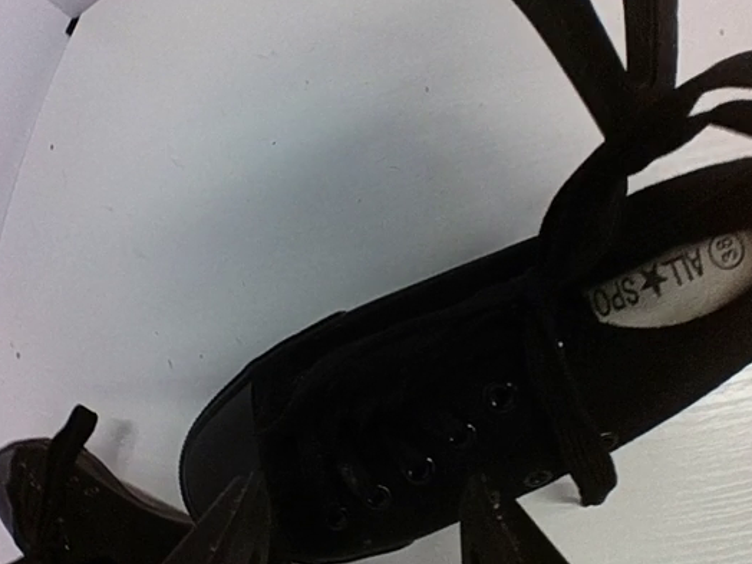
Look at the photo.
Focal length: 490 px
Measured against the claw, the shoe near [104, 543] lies left.
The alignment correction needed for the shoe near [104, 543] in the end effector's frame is 115 mm to the left and 97 mm down.
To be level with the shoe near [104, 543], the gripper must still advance 29 mm.
